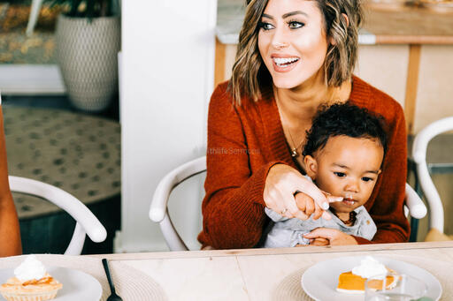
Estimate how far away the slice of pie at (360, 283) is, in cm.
99.4
